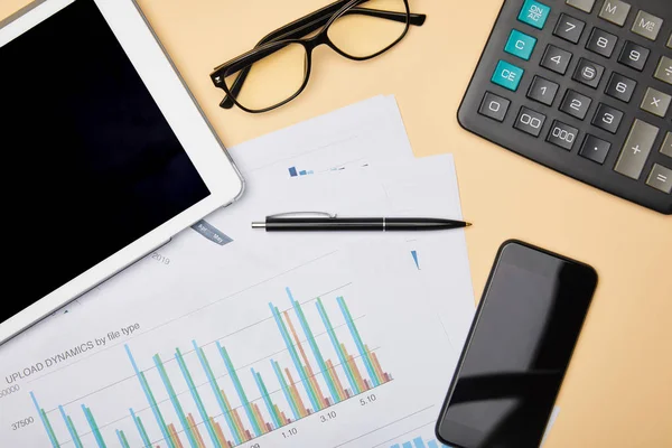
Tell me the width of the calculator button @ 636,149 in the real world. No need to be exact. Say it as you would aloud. Fifteen millimetres.
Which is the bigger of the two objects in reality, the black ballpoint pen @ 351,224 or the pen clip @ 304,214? The black ballpoint pen.
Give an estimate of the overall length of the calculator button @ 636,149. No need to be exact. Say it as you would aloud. Thirty-four millimetres.
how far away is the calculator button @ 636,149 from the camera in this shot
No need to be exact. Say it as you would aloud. Five hundred twenty-one millimetres.
